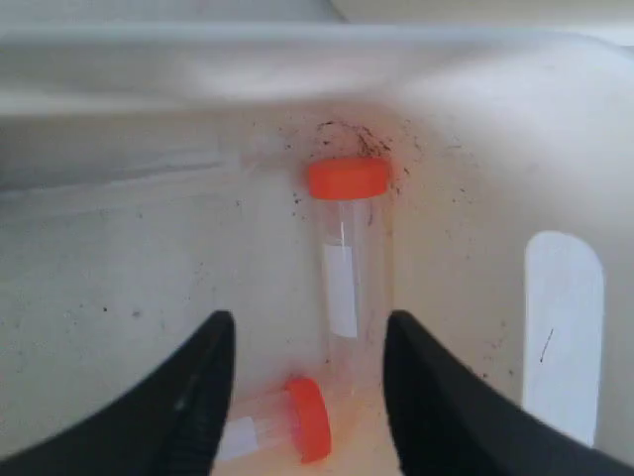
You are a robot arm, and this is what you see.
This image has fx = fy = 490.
Q: Is the spot at pixel <163, 400> or the spot at pixel <406, 209> the nearer one? Tell me briefly.
A: The spot at pixel <163, 400> sits closer.
Q: The spot at pixel <225, 137> — depth (mm)? Tell me briefly.
A: Its depth is about 205 mm.
Q: Tell which is farther away: the spot at pixel <569, 380> or the spot at pixel <300, 406>. Tell me briefly.
A: Probably the spot at pixel <300, 406>.
Q: farther from camera: the spot at pixel <47, 346> or the spot at pixel <311, 404>? Tell me briefly.
A: That would be the spot at pixel <311, 404>.
